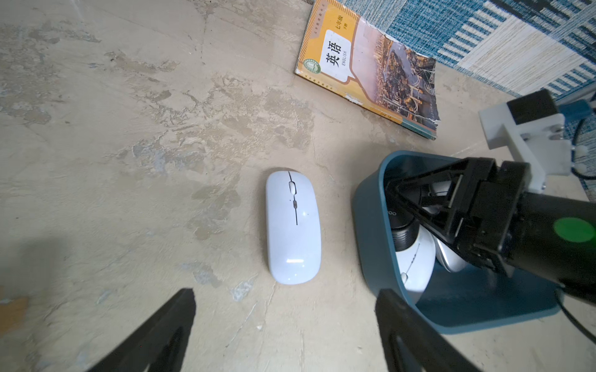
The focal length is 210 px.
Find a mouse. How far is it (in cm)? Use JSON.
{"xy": [292, 211], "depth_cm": 20.8}
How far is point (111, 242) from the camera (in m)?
0.17
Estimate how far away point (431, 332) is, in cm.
6.7
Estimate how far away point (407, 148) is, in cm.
33.1
